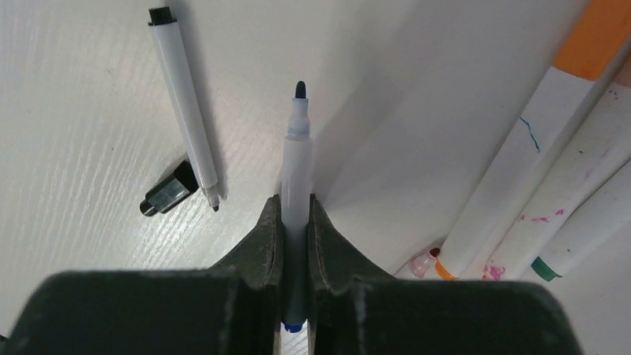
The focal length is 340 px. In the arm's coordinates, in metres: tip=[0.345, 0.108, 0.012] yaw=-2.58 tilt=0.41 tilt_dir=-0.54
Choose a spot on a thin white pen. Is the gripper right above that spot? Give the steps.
Thin white pen: at (164, 28)
Spot straight below the gripper: (297, 202)
Error right in the image: about -0.043 m
Error up in the image: about 0.072 m
Image right, in the arm's axes = (cos(yaw), sin(yaw)) = (cos(-2.58), sin(-2.58)) = (-0.846, -0.533)
Image up, in the arm's axes = (-sin(yaw), cos(yaw)) = (0.533, -0.846)
Move = error right * image right + error up * image up = -0.043 * (-0.846, -0.533) + 0.072 * (0.533, -0.846) = (0.075, -0.038) m
Target = tip + move = (0.345, 0.108) + (0.075, -0.038) = (0.420, 0.070) m
Distance to move = sqrt(0.075^2 + (-0.038)^2) = 0.084 m
Lined up (within 0.02 m)? 0.084 >= 0.02, so no
